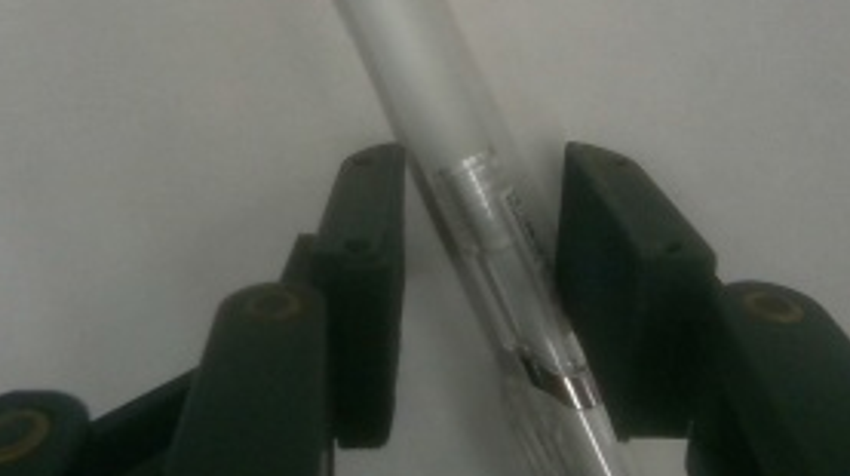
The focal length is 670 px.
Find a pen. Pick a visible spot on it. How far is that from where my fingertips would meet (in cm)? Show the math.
Where the fingertips would meet: pixel (475, 189), depth ~ 11.2 cm
Pen: pixel (388, 1), depth ~ 11.0 cm
Ahead = object depth - fingertip depth = 11.0 - 11.2 = -0.2 cm
Right of the fingertips ~ -1.4 cm
Down from the fingertips ~ -3.1 cm
Distance = sqrt(ahead**2 + right**2 + down**2) = sqrt((-0.2)**2 + (-1.4)**2 + (-3.1)**2) = 3.4 cm
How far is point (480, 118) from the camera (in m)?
0.11
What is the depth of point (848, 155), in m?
0.12
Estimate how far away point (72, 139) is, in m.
0.11
